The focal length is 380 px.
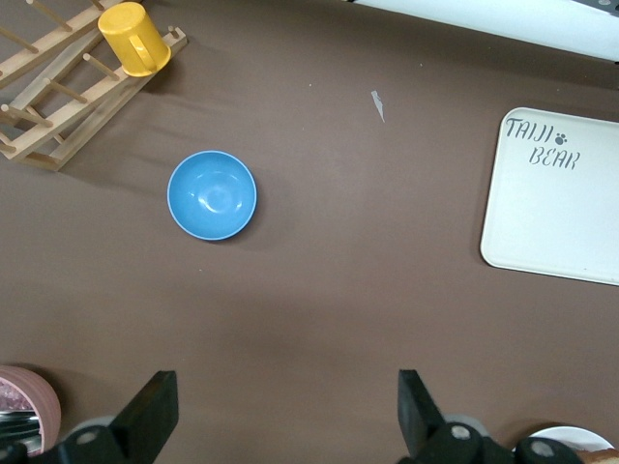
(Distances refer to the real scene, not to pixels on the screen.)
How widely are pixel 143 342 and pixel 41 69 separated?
47.4 cm

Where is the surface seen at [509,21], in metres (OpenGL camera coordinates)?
(0.308, 0.336, -0.581)

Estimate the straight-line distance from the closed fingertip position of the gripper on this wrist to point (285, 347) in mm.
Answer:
478

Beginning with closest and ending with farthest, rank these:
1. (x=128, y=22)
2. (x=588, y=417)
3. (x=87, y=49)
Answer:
(x=128, y=22)
(x=87, y=49)
(x=588, y=417)

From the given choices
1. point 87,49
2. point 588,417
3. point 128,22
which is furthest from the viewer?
point 588,417

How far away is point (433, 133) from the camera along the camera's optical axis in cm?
61.3

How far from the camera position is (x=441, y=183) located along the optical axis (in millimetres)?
616

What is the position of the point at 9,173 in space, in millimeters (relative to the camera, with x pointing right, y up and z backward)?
(-497, 103, -609)

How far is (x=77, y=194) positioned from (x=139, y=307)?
21.2 cm

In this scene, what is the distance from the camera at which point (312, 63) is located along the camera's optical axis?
60.7 cm

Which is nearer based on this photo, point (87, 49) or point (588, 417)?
point (87, 49)

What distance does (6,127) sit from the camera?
598 mm

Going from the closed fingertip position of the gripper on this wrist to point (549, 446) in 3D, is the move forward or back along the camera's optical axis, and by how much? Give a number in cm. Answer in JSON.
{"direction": "back", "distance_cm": 7.1}

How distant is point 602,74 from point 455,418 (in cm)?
62.1

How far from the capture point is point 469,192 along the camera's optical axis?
0.618m

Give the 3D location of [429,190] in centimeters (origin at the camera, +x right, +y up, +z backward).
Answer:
(19.3, 7.5, -61.7)

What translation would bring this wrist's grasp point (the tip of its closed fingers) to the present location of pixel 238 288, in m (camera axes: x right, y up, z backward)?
(-0.113, -0.024, -0.456)

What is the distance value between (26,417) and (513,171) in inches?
34.28

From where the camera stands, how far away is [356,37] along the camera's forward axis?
1.989 ft

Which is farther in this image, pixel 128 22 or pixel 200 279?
pixel 200 279

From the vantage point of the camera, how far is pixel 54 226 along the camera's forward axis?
0.613 meters

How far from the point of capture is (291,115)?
0.610 meters

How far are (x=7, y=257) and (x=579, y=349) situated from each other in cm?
97.1

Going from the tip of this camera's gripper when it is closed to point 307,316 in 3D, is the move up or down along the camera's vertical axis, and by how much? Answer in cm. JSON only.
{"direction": "down", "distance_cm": 7.1}

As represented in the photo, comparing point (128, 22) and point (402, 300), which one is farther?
point (402, 300)

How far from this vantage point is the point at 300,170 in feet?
2.013
